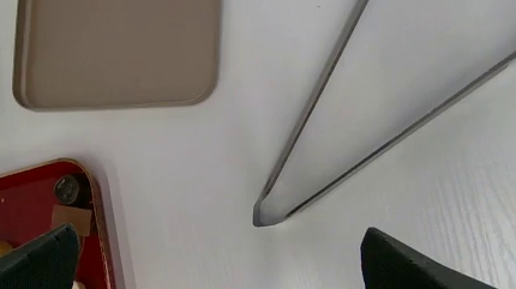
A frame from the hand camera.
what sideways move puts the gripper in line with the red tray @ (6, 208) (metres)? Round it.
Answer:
Left 0.19 m
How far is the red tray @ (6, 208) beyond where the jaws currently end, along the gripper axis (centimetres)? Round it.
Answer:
Roughly 16 cm
